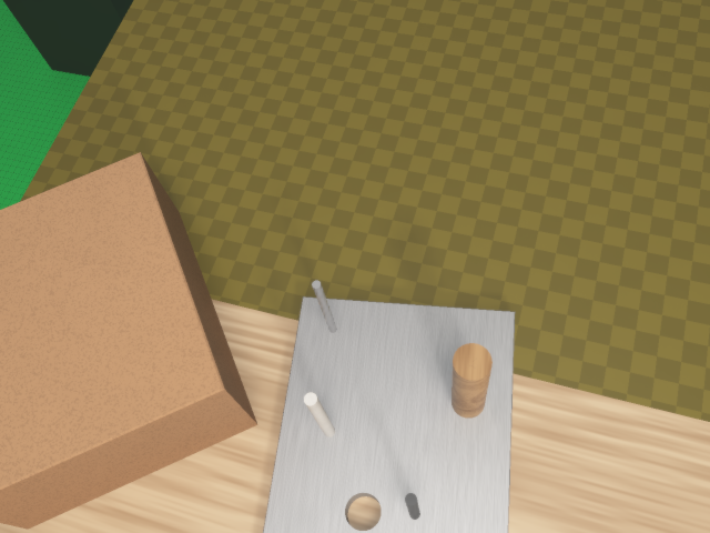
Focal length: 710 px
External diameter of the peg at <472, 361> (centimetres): 1.6 centimetres
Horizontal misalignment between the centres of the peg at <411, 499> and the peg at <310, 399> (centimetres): 5.5 centimetres
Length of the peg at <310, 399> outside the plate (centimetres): 5.6 centimetres
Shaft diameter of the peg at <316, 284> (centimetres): 0.4 centimetres
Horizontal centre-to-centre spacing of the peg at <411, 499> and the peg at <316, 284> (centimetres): 9.9 centimetres
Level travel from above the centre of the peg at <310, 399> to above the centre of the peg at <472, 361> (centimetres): 6.8 centimetres
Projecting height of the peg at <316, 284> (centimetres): 5.5 centimetres
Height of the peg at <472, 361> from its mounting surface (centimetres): 5.9 centimetres
